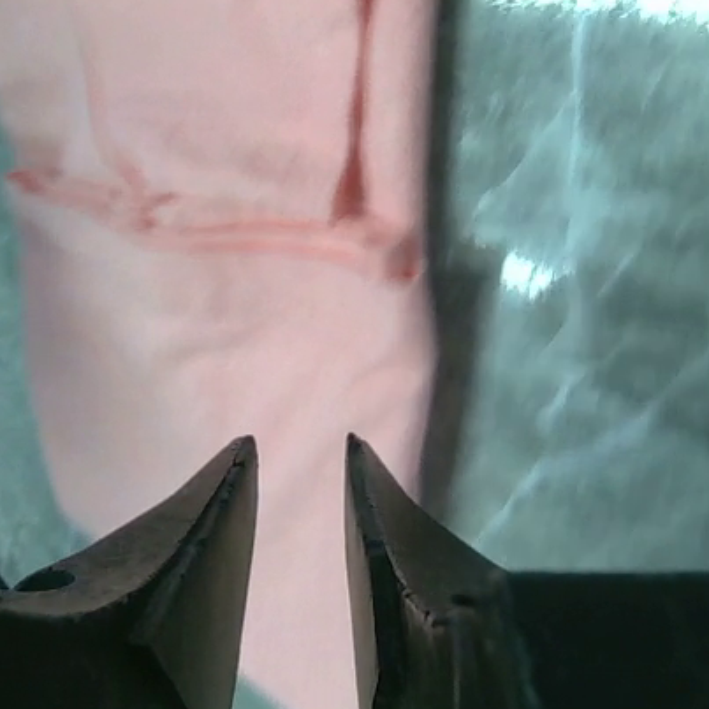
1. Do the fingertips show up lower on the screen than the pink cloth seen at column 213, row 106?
yes
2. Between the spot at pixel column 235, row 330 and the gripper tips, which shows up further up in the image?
the spot at pixel column 235, row 330
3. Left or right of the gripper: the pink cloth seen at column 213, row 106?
left
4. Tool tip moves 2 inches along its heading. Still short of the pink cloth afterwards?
yes
